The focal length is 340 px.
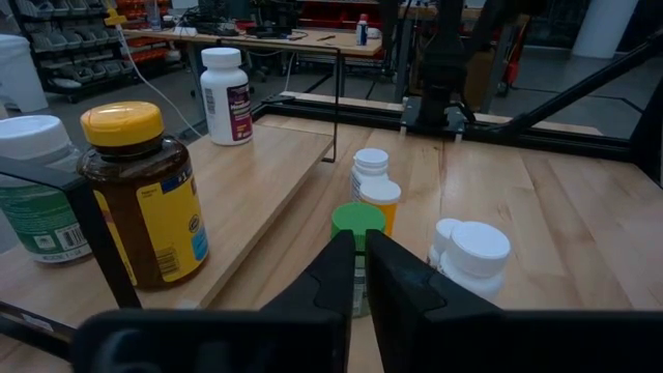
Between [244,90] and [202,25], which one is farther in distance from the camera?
[202,25]

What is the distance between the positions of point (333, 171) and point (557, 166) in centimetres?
39.4

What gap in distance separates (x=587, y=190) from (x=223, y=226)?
53.6 cm

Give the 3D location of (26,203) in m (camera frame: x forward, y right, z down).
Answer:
(0.245, -0.227, 0.010)

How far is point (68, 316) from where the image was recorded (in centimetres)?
24.4

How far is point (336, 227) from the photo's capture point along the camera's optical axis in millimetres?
266

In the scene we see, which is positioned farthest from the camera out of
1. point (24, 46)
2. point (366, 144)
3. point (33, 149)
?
point (24, 46)

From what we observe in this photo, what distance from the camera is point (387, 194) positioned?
36.1cm

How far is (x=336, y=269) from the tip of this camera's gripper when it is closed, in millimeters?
36

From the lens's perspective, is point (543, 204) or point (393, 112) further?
point (393, 112)

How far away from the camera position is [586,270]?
36.4 centimetres

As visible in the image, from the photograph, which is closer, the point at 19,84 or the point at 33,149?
the point at 33,149

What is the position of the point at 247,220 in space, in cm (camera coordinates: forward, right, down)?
(35.1, -9.1, 3.2)

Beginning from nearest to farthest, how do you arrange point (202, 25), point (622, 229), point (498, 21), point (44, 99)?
point (498, 21) → point (622, 229) → point (202, 25) → point (44, 99)

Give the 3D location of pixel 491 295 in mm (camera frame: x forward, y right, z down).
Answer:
(259, 122, 82)

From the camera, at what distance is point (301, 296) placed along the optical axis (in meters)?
0.063

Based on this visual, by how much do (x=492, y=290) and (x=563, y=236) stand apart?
229 millimetres

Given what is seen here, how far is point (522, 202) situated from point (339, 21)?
2.694 m

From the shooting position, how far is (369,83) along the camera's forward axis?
3.570 meters

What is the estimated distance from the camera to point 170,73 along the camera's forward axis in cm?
395.3

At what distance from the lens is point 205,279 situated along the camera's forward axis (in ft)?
0.916

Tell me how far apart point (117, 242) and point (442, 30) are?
0.584 metres

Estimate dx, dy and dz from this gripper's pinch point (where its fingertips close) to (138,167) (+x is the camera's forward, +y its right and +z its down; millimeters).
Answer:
(109, -139, -34)

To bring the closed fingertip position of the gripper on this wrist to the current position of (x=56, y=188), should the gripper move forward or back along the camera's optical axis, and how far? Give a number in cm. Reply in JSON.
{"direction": "forward", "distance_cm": 3.6}

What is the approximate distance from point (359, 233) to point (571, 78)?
184.26 inches

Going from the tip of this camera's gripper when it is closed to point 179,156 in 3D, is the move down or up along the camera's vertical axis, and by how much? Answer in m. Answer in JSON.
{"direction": "up", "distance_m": 0.043}

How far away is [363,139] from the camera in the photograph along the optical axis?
656 mm
